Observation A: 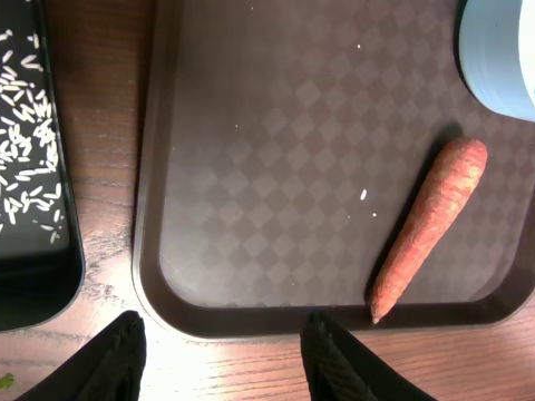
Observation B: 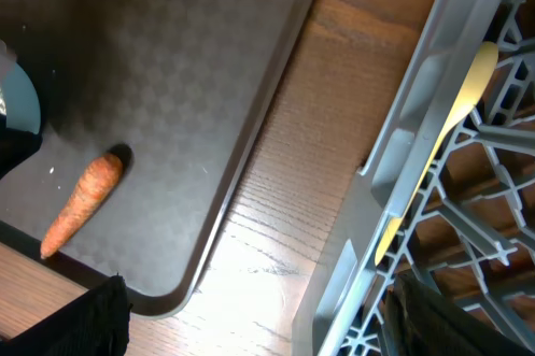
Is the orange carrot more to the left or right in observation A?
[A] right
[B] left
A
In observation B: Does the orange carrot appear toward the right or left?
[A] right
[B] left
B
